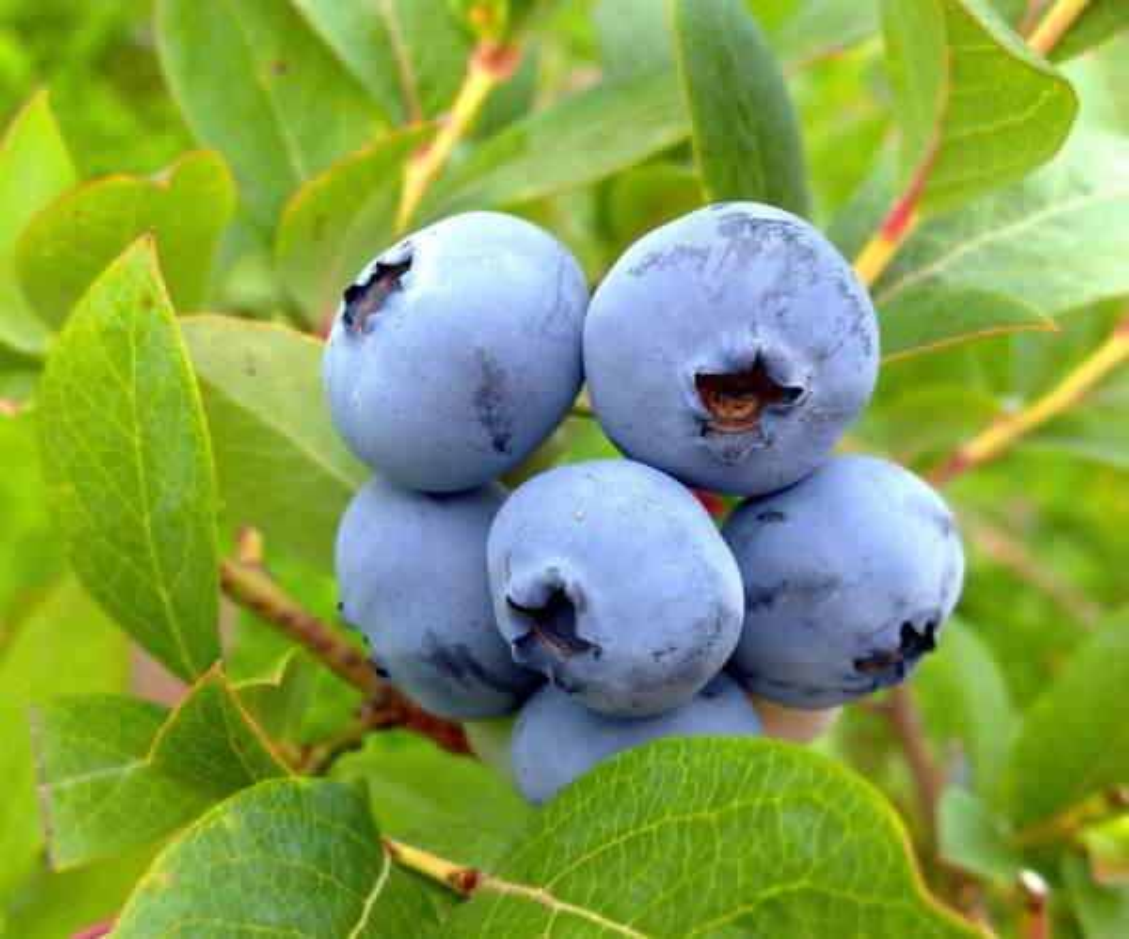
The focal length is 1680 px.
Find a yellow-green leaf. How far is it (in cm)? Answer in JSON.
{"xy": [134, 463], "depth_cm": 10.4}
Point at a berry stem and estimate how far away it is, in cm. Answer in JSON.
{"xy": [333, 652], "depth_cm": 12.5}
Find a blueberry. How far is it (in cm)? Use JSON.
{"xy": [731, 350], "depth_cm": 9.0}
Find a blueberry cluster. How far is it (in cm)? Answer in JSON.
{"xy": [629, 531], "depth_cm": 9.0}
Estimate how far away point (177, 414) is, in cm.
10.0
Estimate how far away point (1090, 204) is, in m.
0.124
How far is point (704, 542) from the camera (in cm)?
9.1
